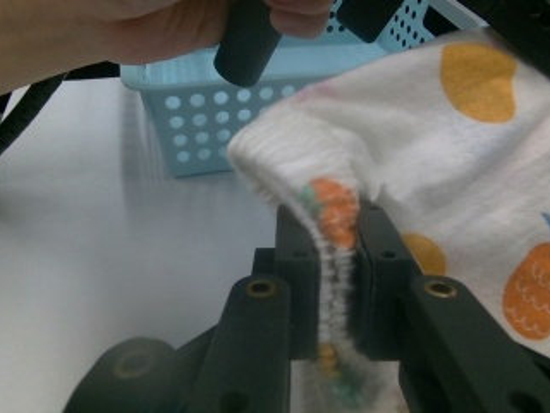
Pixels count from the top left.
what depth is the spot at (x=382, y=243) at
78 millimetres
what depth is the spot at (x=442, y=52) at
111 millimetres
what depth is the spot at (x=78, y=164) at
303 millimetres
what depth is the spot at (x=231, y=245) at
255 millimetres
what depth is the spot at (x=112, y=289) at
232 millimetres
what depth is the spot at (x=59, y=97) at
361 millimetres
